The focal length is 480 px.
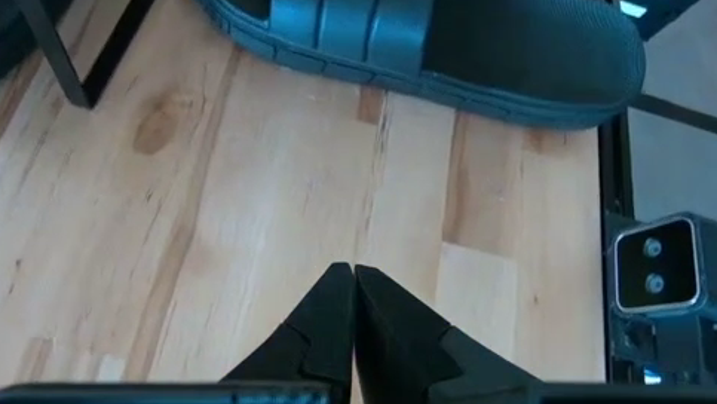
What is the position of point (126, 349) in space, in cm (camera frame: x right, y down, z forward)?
(-9.8, 6.3, 19.5)

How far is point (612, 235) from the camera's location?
0.922 feet

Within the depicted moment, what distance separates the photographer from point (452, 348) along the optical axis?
6.8cm

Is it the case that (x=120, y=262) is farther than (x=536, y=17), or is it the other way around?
(x=536, y=17)

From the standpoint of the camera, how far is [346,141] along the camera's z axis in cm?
26.0

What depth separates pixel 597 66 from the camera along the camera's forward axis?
280mm

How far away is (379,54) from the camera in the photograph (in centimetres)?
24.1

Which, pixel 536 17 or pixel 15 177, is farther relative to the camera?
pixel 536 17

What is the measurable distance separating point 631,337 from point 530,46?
0.163 m

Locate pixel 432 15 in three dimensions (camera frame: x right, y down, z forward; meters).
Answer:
(0.035, -0.090, 0.235)

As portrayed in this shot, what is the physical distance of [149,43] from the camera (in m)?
0.248

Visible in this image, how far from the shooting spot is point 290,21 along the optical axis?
9.23 inches

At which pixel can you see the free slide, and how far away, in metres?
(416,8), 0.232 metres

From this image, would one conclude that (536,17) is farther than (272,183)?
Yes

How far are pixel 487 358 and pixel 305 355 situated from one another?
24 mm

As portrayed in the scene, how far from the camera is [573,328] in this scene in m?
0.256

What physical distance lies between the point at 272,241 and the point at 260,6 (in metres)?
0.120
